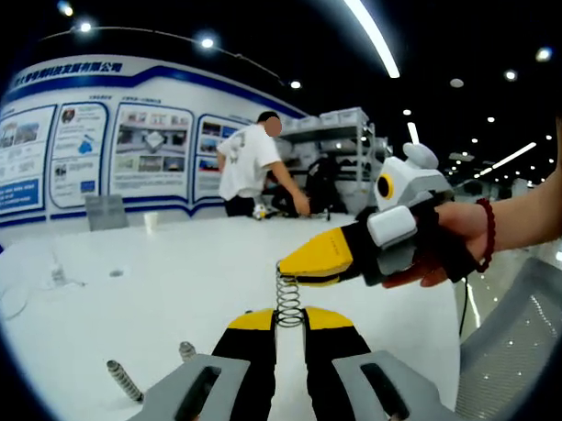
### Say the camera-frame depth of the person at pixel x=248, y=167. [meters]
Roughly 1.480 meters from the viewpoint.

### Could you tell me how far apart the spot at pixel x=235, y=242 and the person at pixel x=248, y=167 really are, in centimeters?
Roughly 93.0 centimeters.

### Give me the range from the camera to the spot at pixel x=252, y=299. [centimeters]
The depth is 31.8 centimeters.

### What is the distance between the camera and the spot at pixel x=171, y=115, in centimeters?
177.2 centimeters from the camera.

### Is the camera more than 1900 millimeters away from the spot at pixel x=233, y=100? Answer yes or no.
Yes

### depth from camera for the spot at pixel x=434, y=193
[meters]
I'd estimate 0.133 meters.

